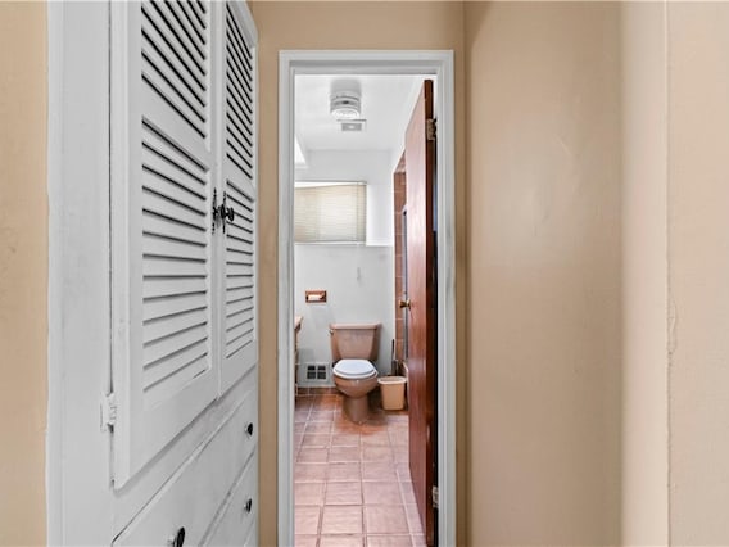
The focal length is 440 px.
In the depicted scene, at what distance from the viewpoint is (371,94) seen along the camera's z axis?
3.05 m

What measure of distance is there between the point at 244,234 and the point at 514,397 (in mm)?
959

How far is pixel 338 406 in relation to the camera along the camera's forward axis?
402cm

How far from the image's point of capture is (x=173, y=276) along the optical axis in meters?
0.86

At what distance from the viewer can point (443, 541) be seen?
66.0 inches

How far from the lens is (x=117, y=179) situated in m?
0.65

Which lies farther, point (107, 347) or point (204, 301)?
point (204, 301)

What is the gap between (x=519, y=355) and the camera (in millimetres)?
1132

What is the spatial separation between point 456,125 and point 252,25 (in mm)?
811

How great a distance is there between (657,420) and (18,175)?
0.87 m

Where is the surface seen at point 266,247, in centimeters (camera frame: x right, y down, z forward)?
(-38, -10, 167)

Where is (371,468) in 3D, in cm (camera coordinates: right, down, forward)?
(4, 125, 282)

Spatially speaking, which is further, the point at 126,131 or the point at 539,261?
the point at 539,261

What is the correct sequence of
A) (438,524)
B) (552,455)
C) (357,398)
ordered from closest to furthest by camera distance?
(552,455), (438,524), (357,398)

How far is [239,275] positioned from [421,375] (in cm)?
106

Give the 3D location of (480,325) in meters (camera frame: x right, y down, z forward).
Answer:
(0.39, 0.18, 1.48)

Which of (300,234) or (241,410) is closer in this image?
(241,410)

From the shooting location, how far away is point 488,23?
1.35 metres

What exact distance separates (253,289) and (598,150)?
1.16 meters

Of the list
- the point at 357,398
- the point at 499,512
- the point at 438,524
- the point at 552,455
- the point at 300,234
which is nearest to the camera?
the point at 552,455

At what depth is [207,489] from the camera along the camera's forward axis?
106 centimetres

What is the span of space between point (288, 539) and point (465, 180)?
152 centimetres

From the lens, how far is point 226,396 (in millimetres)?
1256
